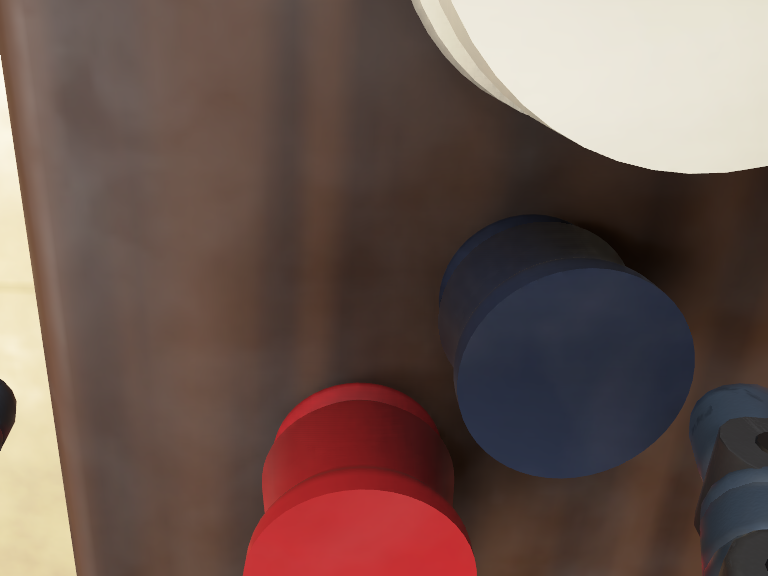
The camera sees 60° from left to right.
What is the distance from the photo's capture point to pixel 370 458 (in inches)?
7.04

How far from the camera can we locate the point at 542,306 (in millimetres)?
149

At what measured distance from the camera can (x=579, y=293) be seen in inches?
5.83

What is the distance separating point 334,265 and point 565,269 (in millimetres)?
75

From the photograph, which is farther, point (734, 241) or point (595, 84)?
point (734, 241)

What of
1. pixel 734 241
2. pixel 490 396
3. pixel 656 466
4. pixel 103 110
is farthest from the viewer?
pixel 656 466

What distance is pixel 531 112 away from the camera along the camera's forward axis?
0.366ft

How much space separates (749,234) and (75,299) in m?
0.20

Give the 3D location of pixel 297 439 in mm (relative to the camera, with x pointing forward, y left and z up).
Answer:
(192, 25, -44)

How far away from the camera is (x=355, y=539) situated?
16.6 centimetres

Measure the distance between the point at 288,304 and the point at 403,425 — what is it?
0.05 meters

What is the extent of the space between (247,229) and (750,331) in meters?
0.16

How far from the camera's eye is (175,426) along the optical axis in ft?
0.71

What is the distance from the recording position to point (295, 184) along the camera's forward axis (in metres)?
0.19

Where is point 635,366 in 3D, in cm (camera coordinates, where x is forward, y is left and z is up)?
(15.6, -5.9, -1.8)

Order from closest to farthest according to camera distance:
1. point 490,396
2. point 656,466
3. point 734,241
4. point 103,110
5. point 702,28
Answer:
point 702,28, point 490,396, point 103,110, point 734,241, point 656,466

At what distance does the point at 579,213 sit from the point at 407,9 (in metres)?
0.07

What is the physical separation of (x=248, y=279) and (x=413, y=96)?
71mm

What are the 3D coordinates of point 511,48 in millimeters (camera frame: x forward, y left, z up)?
(106, -20, 38)

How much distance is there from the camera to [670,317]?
15.1 centimetres

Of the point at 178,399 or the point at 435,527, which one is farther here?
the point at 178,399

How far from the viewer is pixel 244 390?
0.21m

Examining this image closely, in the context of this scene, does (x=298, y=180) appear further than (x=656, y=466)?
No
